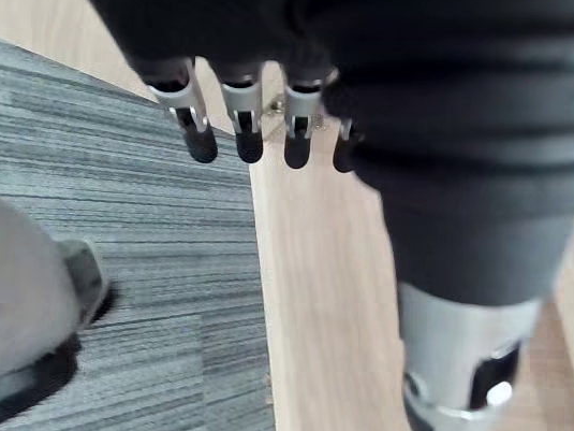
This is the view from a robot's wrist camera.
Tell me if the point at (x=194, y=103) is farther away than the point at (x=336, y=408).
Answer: no
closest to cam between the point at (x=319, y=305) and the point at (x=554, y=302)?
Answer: the point at (x=554, y=302)
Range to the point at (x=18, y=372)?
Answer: approximately 4.9 in
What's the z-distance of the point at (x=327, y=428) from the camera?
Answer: approximately 20.2 in
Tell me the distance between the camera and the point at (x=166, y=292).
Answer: approximately 19.5 in
